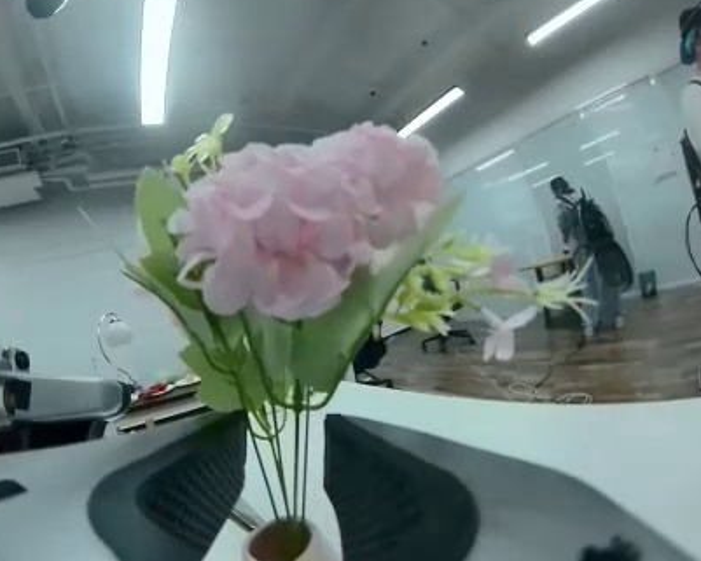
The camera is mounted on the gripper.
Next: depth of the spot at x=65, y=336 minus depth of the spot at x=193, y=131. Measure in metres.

-0.84

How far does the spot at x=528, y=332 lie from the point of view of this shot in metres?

2.96

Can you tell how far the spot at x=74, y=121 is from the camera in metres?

1.69

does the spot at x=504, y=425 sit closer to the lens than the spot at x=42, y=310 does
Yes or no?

yes

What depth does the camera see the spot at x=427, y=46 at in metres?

2.77

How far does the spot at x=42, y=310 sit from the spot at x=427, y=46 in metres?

5.72

